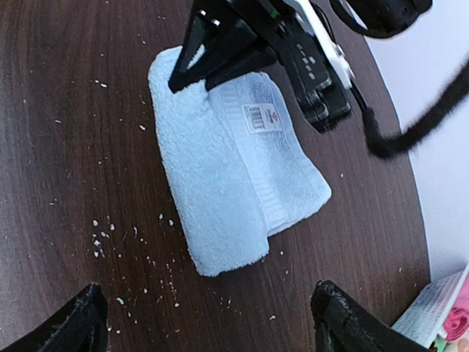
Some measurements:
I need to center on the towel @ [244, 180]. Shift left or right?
To bring the tool in line with the towel @ [244, 180], nudge it right.
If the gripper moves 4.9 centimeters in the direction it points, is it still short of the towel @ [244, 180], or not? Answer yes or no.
yes
